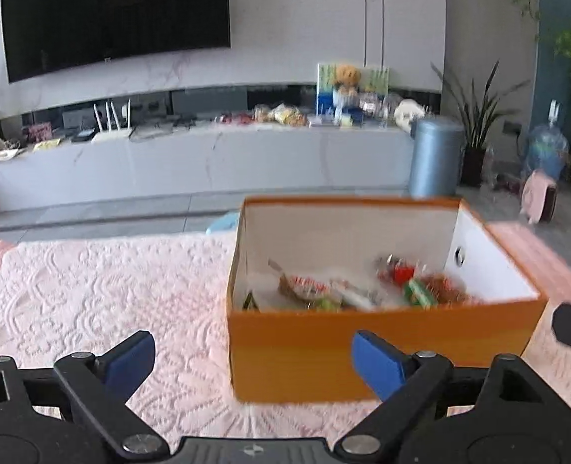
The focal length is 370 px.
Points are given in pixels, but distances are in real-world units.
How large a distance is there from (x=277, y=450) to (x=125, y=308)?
433 mm

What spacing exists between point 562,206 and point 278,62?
184.4cm

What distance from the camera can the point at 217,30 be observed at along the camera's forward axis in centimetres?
155.9

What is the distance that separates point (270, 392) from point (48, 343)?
0.915 ft

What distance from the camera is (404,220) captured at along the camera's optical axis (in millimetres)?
472

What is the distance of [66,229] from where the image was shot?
1487 millimetres

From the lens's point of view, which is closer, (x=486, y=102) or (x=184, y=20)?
(x=184, y=20)

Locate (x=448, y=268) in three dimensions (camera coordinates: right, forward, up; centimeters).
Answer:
(23.6, 49.9, -5.0)

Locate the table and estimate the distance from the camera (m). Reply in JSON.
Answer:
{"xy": [77, 283], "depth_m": 0.481}

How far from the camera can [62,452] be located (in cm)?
4.9

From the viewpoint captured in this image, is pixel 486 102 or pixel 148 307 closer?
pixel 148 307

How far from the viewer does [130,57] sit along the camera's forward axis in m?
1.562

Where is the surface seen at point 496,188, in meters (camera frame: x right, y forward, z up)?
(1.264, 1.962, 0.269)

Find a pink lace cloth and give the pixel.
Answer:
(101, 292)

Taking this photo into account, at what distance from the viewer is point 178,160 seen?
1.691 meters

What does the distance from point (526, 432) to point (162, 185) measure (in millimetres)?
1820

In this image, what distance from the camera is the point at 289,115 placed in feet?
5.839

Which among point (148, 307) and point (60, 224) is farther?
point (60, 224)

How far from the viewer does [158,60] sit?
5.474 feet
